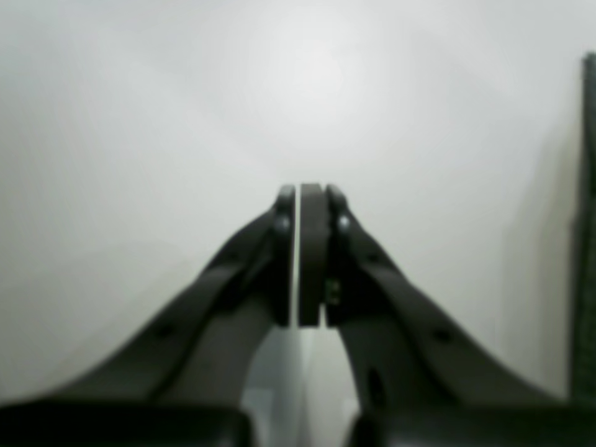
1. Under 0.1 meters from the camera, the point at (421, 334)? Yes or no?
yes
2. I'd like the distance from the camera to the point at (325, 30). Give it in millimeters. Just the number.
167
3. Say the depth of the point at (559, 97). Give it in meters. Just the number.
0.171
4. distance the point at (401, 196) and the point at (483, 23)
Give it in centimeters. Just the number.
10.3
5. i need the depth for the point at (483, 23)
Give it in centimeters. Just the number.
17.3
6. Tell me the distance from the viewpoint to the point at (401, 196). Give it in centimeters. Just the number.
16.0
